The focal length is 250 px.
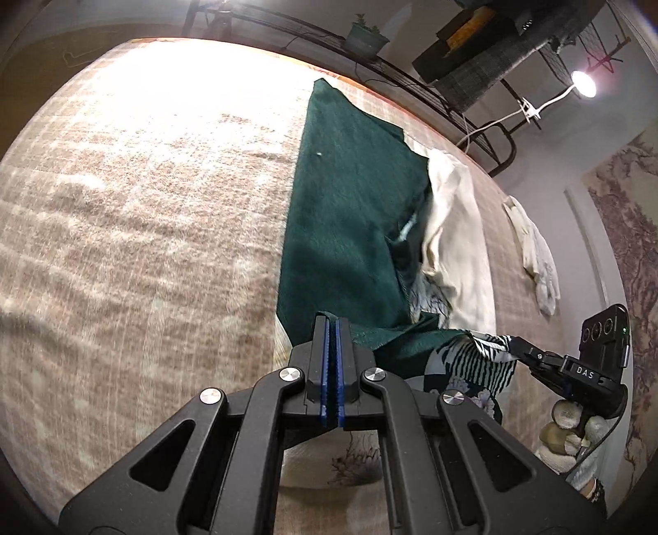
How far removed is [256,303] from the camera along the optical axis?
15.6 cm

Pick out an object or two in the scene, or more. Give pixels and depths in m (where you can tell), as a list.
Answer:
- small clip lamp (582, 82)
- potted plant (365, 35)
- dark green cloth (350, 197): 0.221 m

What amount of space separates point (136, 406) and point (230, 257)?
0.118 metres

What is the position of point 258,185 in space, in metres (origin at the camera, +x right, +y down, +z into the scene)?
(-0.056, -0.059, 0.189)

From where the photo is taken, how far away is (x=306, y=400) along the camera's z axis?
0.235ft

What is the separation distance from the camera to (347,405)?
7.0 cm

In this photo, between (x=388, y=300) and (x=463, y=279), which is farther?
(x=463, y=279)

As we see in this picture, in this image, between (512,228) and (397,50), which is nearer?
(512,228)

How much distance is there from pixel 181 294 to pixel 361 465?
169 mm

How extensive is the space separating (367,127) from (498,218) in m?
0.311

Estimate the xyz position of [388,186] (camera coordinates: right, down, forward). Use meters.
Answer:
(0.062, -0.077, 0.251)

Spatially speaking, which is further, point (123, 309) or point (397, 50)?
point (397, 50)

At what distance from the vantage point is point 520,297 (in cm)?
33.6

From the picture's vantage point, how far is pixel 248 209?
0.178 meters

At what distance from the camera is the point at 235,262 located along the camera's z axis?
0.160 m

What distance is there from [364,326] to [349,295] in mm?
25

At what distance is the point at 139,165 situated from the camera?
0.150 m

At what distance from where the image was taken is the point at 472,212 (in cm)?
33.7
